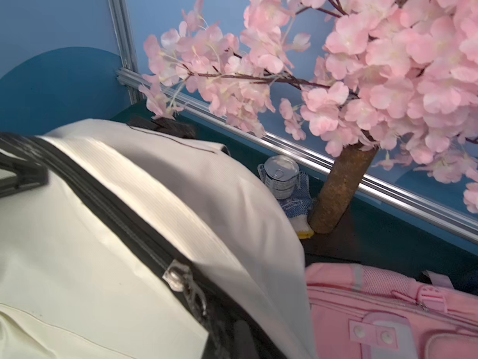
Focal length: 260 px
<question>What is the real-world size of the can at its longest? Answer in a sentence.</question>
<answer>Measured end to end, the can is approximately 4.0 inches.</answer>
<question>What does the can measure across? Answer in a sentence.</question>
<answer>The width of the can is 2.9 inches.</answer>
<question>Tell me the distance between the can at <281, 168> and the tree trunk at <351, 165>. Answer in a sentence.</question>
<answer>As the crow flies, the can at <281, 168> to the tree trunk at <351, 165> is 7.8 inches.</answer>
